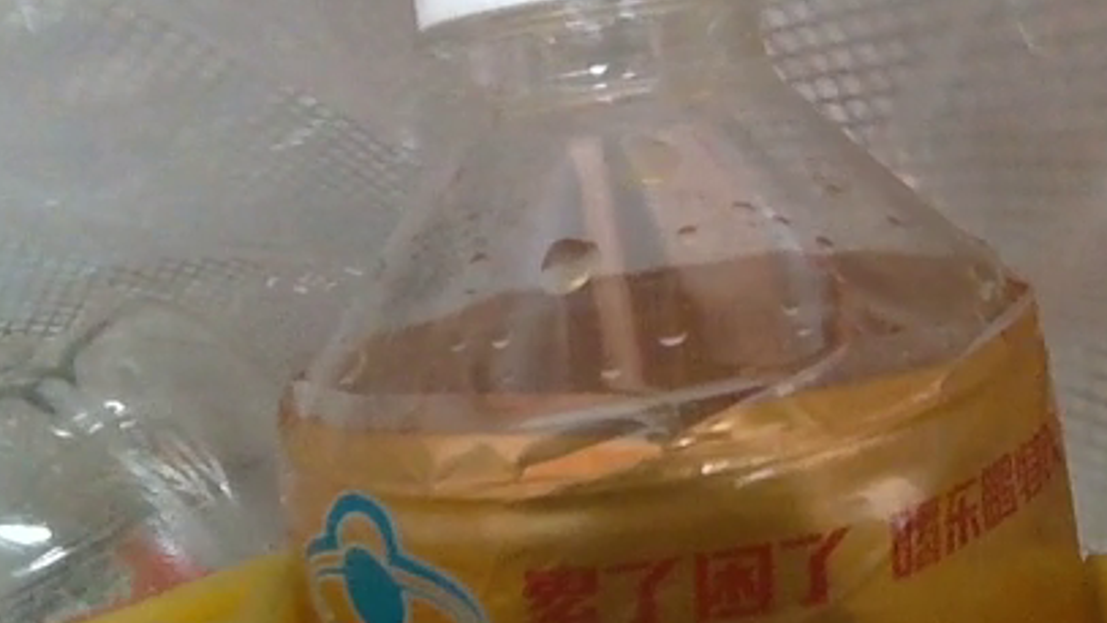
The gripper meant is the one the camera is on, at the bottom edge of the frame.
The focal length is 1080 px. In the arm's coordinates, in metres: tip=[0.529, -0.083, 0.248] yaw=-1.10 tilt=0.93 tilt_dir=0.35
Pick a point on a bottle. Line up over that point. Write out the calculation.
Bottle: pixel (697, 452)
Spot straight below the gripper: (719, 614)
Error right in the picture ≈ -0.006 m
Error up in the picture ≈ 0.005 m
Picture right, in the arm's axes = (cos(yaw), sin(yaw)) = (cos(-1.10), sin(-1.10)) = (0.454, -0.891)
Picture up, in the arm's axes = (-sin(yaw), cos(yaw)) = (0.891, 0.454)
Move = error right × picture right + error up × picture up = -0.006 × (0.454, -0.891) + 0.005 × (0.891, 0.454) = (0.002, 0.008) m
New position = tip + move = (0.529, -0.083) + (0.002, 0.008) = (0.531, -0.075) m
Length of the move = √(0.002² + 0.008²) = 0.008 m
Lined up before moving (within 0.02 m)? 0.008 < 0.02, so yes
